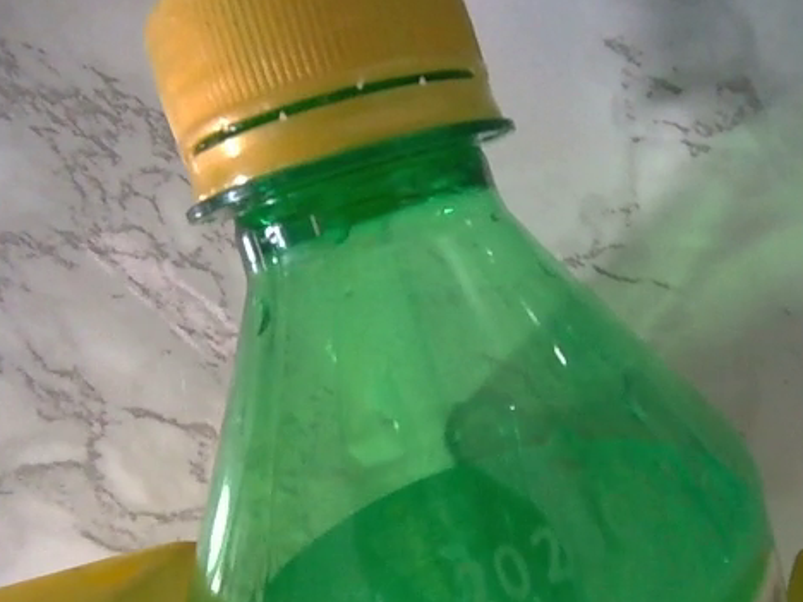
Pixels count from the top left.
Scanning this photo from bottom to top, which do you reach first, the green bottle located at (464, 487) or the yellow cap located at (318, 52)?

the green bottle

Between the green bottle located at (464, 487) and the yellow cap located at (318, 52), which has the smaller pixel column number, counting from the image's left edge: the green bottle located at (464, 487) or the yellow cap located at (318, 52)?

the yellow cap

After turning the picture upside down, would the green bottle located at (464, 487) end up nearer the top edge than the yellow cap located at (318, 52)?

yes

In a horizontally flipped copy of this photo, is the yellow cap located at (318, 52) to the right or left of the green bottle located at (464, 487)?

right

